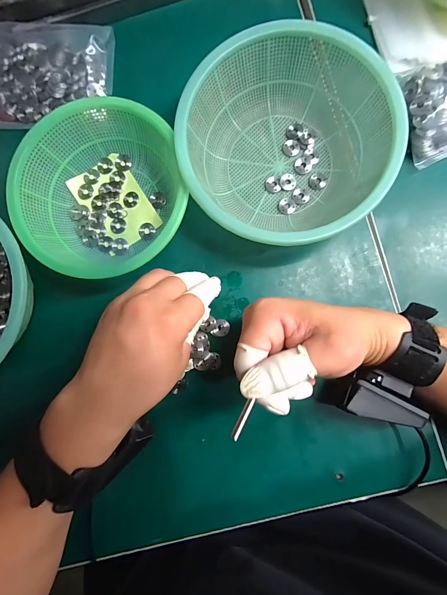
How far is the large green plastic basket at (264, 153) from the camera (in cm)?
27.2
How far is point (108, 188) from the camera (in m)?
0.258
